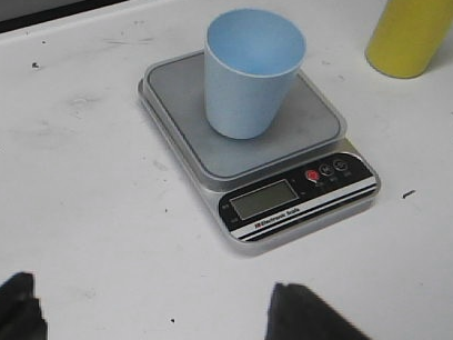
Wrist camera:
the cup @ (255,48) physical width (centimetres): 7
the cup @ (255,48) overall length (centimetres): 10
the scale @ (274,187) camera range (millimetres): 448
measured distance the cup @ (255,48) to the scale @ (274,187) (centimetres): 11
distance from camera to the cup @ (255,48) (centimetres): 44
